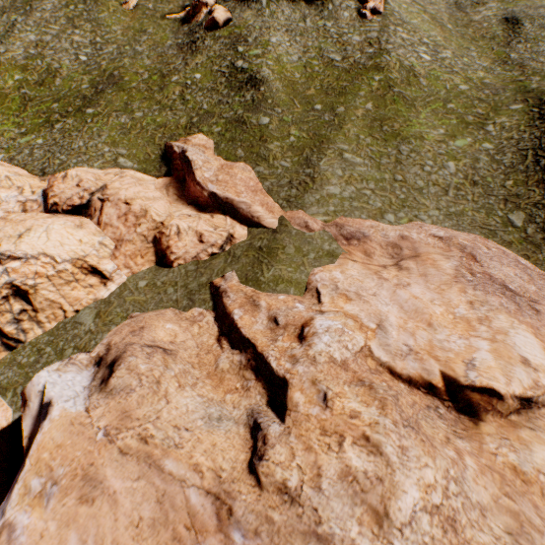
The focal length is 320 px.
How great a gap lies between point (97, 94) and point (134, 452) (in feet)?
154

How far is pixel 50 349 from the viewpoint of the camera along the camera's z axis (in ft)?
80.4

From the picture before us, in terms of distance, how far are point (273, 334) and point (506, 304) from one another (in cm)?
1508

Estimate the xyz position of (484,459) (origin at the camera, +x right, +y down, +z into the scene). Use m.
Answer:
(9.87, 8.69, 14.51)

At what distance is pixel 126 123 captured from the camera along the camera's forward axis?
3913 cm

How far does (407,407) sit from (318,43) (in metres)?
47.2

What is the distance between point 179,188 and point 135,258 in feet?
29.7

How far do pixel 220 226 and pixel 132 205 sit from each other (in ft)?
26.7

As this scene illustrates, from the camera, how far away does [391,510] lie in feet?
38.9

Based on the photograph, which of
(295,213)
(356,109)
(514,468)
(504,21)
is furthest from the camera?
(504,21)

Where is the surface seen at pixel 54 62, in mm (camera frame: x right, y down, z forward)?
(-32551, -31494, 47731)

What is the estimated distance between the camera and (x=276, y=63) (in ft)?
134

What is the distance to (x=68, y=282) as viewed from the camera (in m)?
25.4

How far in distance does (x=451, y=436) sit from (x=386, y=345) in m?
5.28

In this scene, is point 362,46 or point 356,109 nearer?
point 356,109

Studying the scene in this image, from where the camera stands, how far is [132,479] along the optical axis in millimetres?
13686

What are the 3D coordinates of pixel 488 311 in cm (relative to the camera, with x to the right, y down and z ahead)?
(1368, 248, 1958)

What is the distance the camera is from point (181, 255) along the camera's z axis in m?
27.0

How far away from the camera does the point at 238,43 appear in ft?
144

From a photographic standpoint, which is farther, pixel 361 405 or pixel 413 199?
pixel 413 199

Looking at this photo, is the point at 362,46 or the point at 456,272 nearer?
the point at 456,272

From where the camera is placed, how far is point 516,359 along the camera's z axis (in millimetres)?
17204

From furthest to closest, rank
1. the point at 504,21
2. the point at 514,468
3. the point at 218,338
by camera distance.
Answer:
the point at 504,21
the point at 218,338
the point at 514,468
